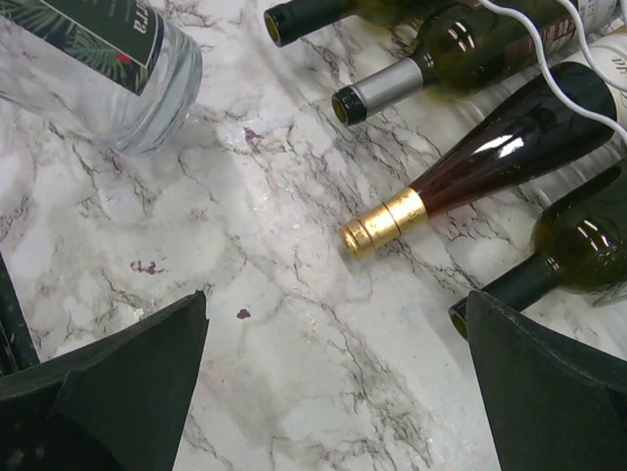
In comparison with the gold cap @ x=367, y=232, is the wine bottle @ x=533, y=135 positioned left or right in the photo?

Right.

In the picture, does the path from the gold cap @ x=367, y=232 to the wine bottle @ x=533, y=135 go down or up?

Up.

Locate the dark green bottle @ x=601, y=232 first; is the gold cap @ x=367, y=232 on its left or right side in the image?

Left.

